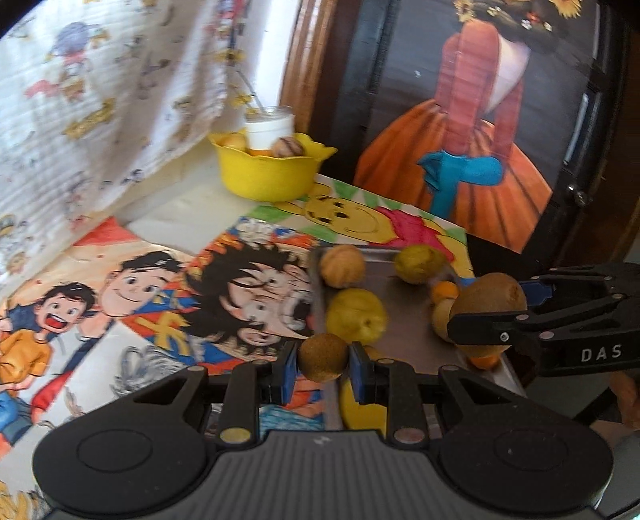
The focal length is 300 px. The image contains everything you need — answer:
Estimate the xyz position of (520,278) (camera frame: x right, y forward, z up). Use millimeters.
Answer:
(679, 856, -1)

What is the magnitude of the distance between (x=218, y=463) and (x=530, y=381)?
3.238 ft

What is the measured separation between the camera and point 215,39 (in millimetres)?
325

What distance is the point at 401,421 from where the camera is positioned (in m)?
0.07

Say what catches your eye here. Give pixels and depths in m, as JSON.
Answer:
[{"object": "white jar", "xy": [268, 130], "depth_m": 0.411}, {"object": "tan ribbed fruit", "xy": [343, 266], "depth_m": 0.324}, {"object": "yellow bowl", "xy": [268, 176], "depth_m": 0.431}, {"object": "small round brown fruit", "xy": [323, 357], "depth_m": 0.147}, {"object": "metal tray", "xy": [404, 332], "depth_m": 0.306}]

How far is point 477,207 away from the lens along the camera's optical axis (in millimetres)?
772

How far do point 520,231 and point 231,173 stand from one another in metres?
0.83

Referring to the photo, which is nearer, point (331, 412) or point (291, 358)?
point (291, 358)

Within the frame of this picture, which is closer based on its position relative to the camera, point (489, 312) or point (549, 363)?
point (549, 363)

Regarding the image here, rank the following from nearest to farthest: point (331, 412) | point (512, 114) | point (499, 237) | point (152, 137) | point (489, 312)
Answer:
point (489, 312) < point (331, 412) < point (152, 137) < point (512, 114) < point (499, 237)

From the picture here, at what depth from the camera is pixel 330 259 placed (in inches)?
12.93

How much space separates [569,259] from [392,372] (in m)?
0.96

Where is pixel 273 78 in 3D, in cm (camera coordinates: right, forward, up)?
(-10.3, 52.1, 42.3)

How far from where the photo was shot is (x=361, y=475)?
46 mm

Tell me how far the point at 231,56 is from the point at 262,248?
36.1 cm

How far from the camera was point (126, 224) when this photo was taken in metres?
0.36

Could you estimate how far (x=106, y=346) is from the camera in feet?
0.66

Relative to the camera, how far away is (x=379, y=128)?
72.6 cm
